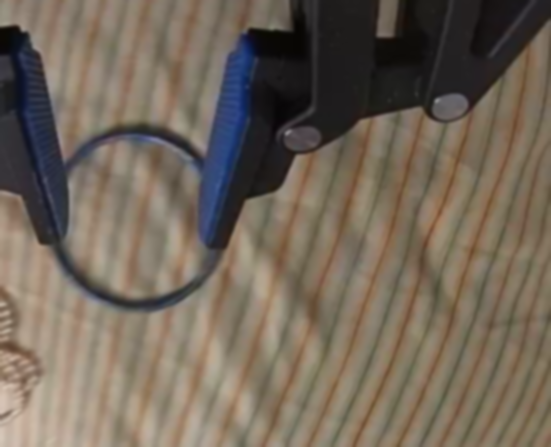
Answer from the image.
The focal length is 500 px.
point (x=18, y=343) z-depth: 191mm
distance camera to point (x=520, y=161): 183mm
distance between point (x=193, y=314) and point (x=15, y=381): 90mm
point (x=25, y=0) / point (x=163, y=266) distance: 128mm
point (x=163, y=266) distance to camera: 188mm
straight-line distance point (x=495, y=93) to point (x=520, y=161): 27mm
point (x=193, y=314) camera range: 190mm
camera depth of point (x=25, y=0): 176mm
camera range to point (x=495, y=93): 181mm
